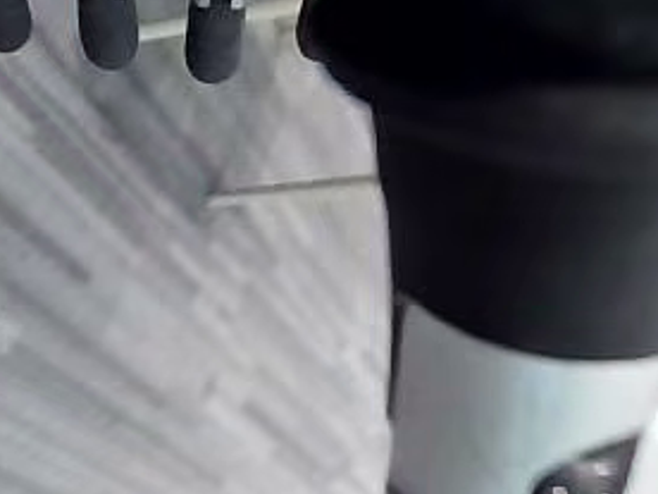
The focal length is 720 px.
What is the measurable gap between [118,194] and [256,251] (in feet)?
1.292

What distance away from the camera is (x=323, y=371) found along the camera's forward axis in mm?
1567

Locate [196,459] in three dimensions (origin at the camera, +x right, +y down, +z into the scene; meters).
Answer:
(-0.215, 0.342, 1.151)

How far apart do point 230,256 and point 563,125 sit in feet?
3.708

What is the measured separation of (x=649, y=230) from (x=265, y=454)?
4.280ft

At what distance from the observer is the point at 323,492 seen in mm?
1582

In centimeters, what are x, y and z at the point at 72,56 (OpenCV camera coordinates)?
(-32.6, -24.4, 86.4)

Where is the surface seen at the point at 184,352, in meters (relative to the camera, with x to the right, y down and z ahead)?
(-0.227, 0.166, 1.112)

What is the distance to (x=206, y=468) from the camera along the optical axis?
1.181 meters

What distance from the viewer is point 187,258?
111.0 centimetres

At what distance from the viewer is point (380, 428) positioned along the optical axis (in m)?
1.882

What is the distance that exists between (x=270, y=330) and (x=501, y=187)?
1.258 meters

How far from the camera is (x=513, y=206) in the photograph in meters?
0.126

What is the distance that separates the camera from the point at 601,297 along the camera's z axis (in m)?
0.134

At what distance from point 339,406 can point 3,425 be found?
3.142 feet

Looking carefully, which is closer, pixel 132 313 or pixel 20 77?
pixel 20 77

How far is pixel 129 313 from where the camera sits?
3.234ft

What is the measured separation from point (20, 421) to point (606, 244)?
82.5 centimetres

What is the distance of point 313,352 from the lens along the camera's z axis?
5.011 ft
